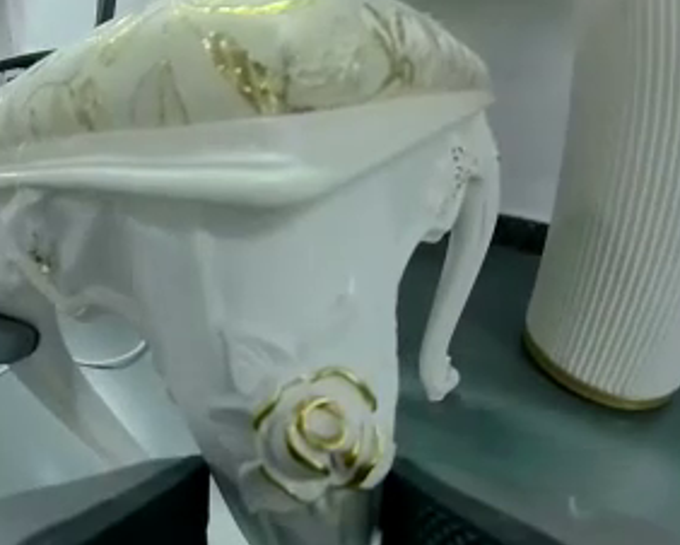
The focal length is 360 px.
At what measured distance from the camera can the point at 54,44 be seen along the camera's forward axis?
2011mm

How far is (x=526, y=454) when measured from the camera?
0.425m

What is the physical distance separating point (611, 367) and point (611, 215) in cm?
20.6

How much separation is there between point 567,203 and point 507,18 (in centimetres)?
53.2

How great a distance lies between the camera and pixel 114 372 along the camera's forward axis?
21.75 inches

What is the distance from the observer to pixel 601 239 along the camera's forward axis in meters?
0.419

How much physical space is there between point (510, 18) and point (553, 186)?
1.313 feet

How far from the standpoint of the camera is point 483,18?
73.3cm

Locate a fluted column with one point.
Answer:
[659,85]

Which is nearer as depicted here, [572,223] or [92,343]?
[572,223]

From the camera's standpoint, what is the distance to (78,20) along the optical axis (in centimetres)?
170.6

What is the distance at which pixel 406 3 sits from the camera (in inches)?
31.84

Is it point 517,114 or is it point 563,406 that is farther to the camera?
point 517,114

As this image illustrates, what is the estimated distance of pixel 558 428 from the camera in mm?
456

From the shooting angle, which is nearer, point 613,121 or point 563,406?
point 613,121

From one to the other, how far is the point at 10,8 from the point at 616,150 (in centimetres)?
477.5

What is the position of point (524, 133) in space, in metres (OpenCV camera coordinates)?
(0.442, -0.327, 0.806)

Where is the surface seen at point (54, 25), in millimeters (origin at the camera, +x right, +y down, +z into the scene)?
(-2044, -1882, 1905)
